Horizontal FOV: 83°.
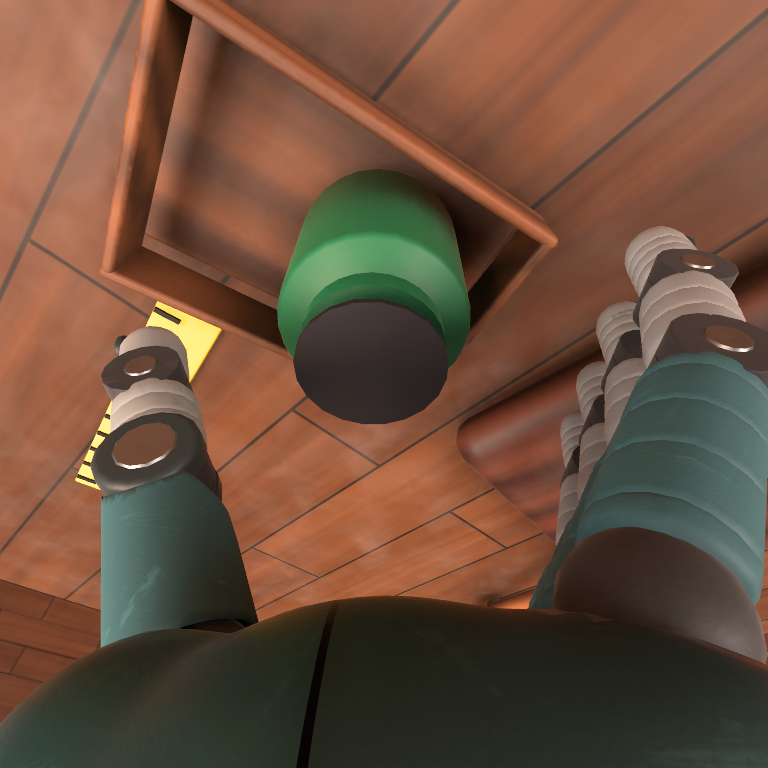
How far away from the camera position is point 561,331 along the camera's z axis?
0.239 m

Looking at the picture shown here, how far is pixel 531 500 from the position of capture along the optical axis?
28.4 centimetres

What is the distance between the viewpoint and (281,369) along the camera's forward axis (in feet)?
0.853

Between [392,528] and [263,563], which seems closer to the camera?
[392,528]

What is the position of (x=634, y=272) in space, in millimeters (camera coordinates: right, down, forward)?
(65, -29, 112)

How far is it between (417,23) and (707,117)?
0.121 m

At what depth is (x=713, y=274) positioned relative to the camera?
9.3 cm

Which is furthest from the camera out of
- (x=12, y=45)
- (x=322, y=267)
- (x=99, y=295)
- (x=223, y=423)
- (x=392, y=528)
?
(x=392, y=528)

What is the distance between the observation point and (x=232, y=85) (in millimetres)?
164

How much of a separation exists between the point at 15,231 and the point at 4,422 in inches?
6.07

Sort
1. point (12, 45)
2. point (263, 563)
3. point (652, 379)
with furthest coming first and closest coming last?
point (263, 563), point (12, 45), point (652, 379)

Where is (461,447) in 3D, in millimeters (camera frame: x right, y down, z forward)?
(47, 39, 265)

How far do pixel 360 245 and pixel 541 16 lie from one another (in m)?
0.111

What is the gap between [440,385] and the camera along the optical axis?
0.452 feet

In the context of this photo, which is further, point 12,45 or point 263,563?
point 263,563

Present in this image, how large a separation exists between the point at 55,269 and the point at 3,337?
2.61 inches

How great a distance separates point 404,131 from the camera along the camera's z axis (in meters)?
0.146

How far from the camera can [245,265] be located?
0.692 feet

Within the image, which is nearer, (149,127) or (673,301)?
(673,301)

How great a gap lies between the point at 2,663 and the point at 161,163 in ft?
4.566

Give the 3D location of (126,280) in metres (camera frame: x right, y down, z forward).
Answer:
(-0.105, -0.042, 0.176)

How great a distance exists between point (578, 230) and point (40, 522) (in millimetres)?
465

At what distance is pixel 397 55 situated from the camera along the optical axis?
6.37 inches
